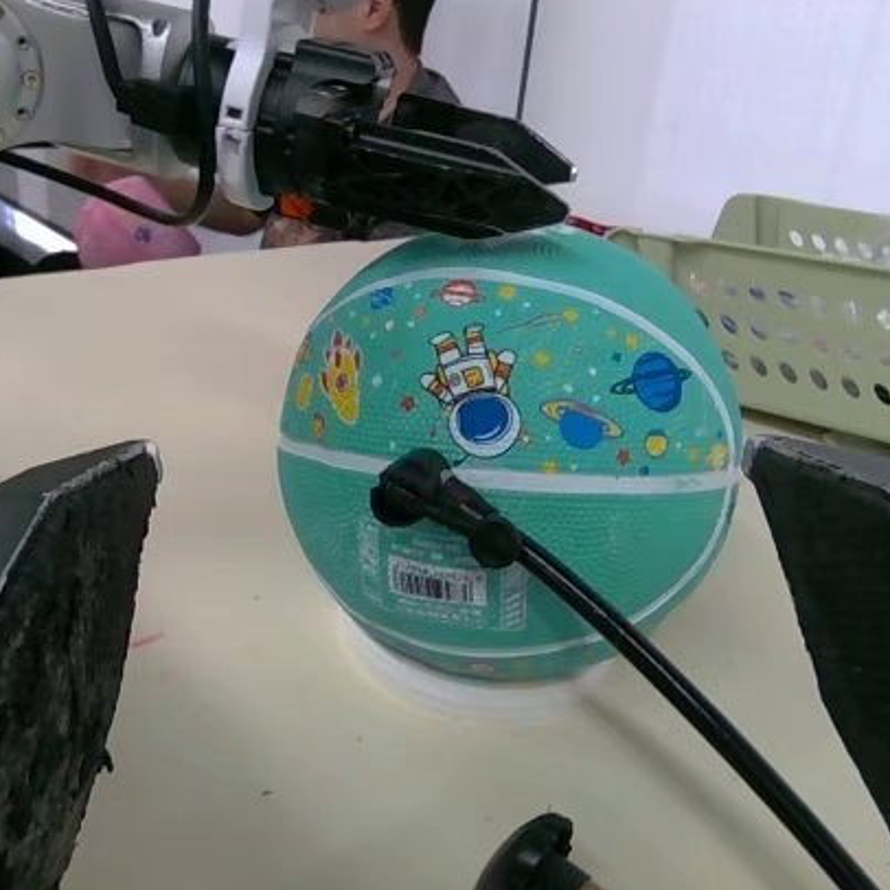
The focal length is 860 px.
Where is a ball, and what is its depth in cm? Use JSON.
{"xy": [538, 358], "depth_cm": 26.7}
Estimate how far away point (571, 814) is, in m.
0.269
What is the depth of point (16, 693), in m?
0.065
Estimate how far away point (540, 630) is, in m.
0.278
